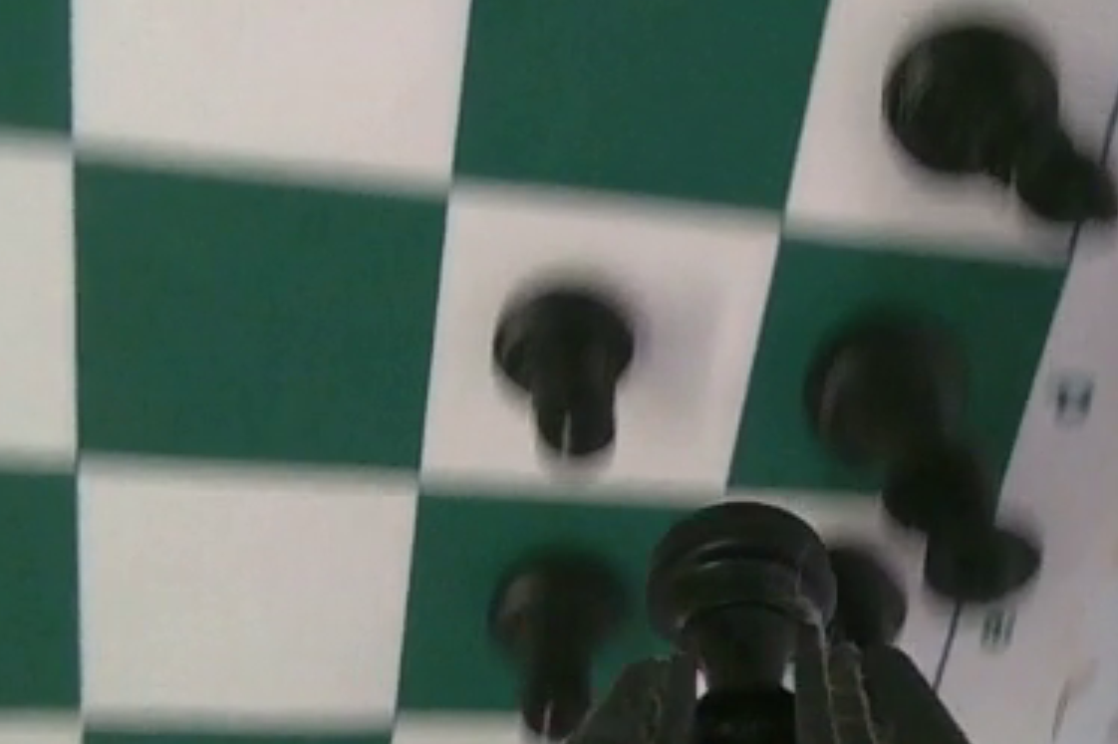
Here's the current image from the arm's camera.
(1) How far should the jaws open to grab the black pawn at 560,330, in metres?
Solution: About 0.015 m.
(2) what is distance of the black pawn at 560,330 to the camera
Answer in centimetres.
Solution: It's roughly 14.3 cm from the lens.
